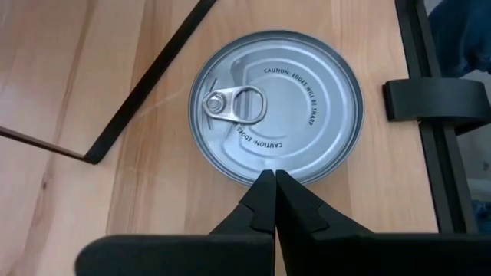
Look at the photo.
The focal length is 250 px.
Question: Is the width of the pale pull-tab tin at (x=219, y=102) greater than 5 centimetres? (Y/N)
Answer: N.

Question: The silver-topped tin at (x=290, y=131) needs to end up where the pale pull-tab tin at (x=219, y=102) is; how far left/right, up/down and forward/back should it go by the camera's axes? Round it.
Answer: 4 centimetres to the left, 2 centimetres up and 0 centimetres forward.

